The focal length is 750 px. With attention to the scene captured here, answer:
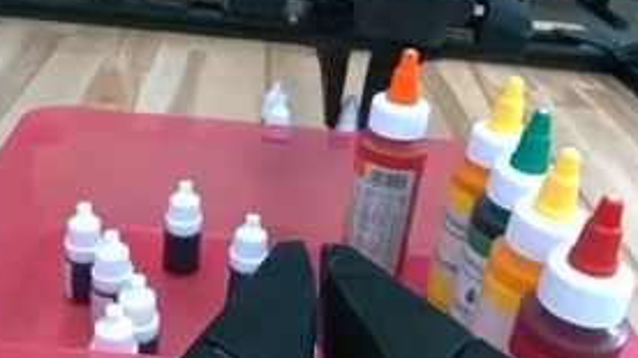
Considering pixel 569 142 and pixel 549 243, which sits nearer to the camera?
pixel 549 243

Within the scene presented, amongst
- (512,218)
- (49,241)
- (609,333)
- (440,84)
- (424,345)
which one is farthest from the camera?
(440,84)

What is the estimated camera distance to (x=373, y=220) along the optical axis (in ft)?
1.260

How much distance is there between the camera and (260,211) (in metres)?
0.409

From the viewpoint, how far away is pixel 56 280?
36.1 centimetres

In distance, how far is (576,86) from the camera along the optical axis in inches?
29.08

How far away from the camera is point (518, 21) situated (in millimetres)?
462

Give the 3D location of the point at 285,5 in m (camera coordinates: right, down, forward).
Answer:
(-0.020, -0.099, 0.430)

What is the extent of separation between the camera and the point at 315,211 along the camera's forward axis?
1.360ft

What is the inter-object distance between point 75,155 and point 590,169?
14.54 inches

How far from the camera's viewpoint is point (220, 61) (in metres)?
0.679

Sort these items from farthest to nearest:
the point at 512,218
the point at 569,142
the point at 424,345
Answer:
the point at 569,142 → the point at 512,218 → the point at 424,345

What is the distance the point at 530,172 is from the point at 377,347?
24.6 cm

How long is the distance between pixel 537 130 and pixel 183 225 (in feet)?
0.551

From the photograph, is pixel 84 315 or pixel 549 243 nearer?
pixel 549 243

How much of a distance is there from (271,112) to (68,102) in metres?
0.166

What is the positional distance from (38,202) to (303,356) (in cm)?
33.9

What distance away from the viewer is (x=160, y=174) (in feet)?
1.291

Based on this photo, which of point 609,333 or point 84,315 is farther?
point 84,315

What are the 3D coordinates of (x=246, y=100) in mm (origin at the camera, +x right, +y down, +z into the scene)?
(-59, -63, 604)

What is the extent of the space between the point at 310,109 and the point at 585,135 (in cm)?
22.3

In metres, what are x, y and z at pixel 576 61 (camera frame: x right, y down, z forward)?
(0.259, -0.120, 0.788)

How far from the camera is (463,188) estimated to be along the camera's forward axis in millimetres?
350
